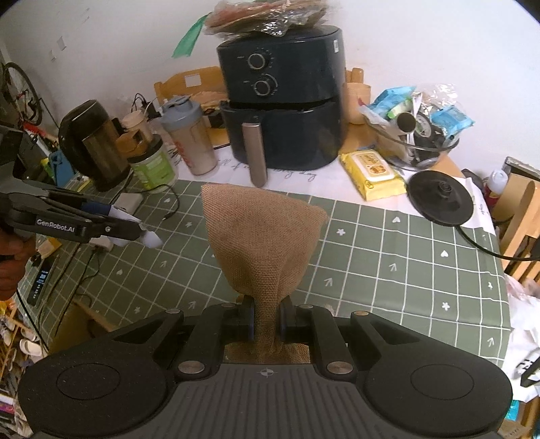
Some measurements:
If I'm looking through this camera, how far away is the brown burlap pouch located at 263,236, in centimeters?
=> 13.2 cm
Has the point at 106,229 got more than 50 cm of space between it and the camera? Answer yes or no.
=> no
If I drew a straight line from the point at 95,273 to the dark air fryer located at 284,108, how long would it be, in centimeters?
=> 52.8 cm
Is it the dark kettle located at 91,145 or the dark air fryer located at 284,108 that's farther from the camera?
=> the dark kettle
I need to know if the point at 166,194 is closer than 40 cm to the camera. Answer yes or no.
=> no
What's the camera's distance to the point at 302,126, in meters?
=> 0.439 m
